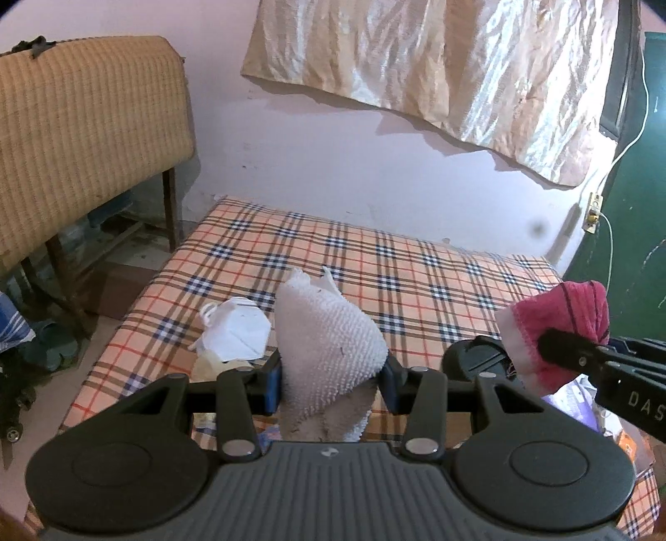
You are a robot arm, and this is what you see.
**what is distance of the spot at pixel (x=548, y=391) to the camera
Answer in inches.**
Around 6.2in.

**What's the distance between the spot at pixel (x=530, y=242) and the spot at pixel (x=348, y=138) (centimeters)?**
Around 82.4cm.

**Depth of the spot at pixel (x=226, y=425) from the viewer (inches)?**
Around 2.7in.

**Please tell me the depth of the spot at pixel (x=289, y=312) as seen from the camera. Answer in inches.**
Around 5.4in.

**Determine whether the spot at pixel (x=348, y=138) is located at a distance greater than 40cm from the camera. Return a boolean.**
True

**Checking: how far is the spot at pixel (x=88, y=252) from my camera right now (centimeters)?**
Around 105.2cm.

